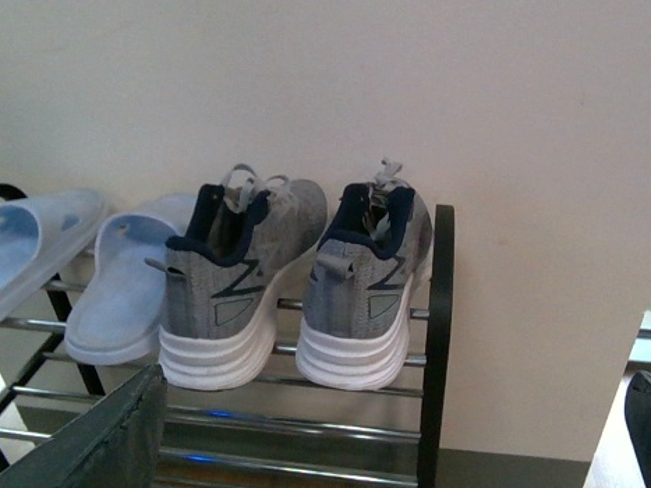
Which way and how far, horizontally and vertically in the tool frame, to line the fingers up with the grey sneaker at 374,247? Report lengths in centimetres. 0.8 centimetres right / 13.0 centimetres down.
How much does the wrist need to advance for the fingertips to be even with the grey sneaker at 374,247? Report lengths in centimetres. Approximately 28.9 centimetres.
